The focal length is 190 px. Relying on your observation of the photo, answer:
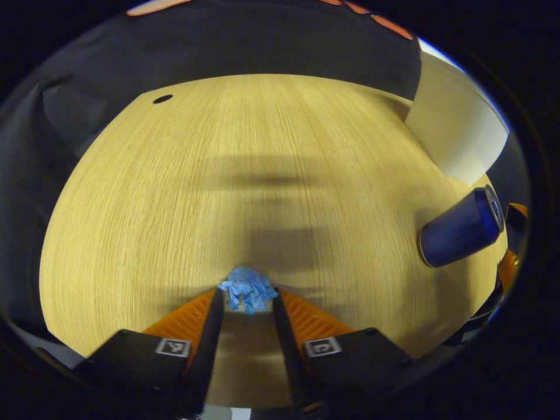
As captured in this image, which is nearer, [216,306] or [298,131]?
[216,306]

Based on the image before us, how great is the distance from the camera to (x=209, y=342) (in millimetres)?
67

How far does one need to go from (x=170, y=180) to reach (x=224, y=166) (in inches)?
2.88

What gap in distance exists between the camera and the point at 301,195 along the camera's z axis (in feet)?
0.686

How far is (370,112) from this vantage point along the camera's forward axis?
34.6 centimetres

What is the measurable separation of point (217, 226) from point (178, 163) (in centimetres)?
12.2

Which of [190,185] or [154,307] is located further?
[190,185]

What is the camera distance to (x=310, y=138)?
0.261 meters

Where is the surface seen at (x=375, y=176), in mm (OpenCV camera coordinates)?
(139, -54, 240)

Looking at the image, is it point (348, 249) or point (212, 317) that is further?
point (348, 249)

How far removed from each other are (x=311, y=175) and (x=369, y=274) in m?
0.145

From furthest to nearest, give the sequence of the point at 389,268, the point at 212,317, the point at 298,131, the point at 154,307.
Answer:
the point at 298,131, the point at 389,268, the point at 154,307, the point at 212,317

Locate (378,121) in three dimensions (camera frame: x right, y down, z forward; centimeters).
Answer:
(23.1, -22.1, 33.1)

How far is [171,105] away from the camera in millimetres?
298

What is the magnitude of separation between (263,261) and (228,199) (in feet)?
0.276

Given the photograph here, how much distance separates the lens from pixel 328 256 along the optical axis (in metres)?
0.176

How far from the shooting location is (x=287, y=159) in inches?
9.24

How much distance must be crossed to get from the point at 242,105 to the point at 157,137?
168mm

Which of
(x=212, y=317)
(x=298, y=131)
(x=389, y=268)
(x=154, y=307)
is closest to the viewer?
(x=212, y=317)

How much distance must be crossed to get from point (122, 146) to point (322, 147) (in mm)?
346

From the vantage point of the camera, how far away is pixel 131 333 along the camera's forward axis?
4.8cm

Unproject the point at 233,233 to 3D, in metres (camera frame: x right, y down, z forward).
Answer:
(-0.046, 0.026, 0.177)

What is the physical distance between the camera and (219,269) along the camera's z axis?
0.516ft
